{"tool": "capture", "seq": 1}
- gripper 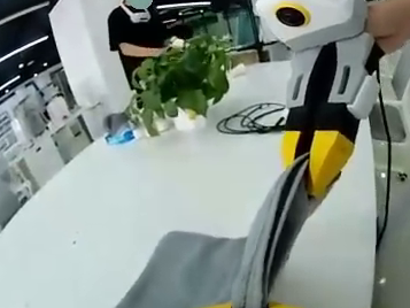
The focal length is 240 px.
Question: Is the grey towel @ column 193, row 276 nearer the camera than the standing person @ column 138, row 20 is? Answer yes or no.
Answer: Yes

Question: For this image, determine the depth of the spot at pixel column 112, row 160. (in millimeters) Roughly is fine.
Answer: The depth is 842 millimetres.

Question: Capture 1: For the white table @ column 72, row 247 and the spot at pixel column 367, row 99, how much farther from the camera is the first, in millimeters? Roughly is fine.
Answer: I'd say 342 millimetres.

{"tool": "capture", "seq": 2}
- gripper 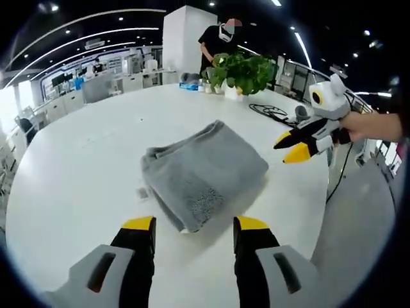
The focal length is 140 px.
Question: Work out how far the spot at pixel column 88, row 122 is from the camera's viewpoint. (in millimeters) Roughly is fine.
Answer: Depth: 429 millimetres.

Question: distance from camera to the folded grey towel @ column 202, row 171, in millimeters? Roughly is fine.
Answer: Maybe 199 millimetres.

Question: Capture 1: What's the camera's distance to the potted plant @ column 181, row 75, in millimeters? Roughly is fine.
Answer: Its depth is about 701 millimetres.

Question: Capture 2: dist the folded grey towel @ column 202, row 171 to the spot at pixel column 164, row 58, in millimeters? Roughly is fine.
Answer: The distance is about 3912 millimetres.

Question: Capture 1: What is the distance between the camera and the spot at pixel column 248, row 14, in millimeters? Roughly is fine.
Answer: That's 1735 millimetres.

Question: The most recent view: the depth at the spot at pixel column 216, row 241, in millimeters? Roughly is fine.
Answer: Depth: 163 millimetres.

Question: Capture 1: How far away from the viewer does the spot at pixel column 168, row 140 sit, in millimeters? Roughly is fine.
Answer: It's roughly 815 millimetres from the lens.

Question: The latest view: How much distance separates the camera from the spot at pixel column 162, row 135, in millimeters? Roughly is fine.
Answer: It's about 364 millimetres away.

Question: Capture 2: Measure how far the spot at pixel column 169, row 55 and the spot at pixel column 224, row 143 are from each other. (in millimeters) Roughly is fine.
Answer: Straight line: 3693 millimetres.

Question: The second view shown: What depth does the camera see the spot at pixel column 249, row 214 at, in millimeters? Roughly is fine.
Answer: The spot at pixel column 249, row 214 sits about 199 millimetres away.

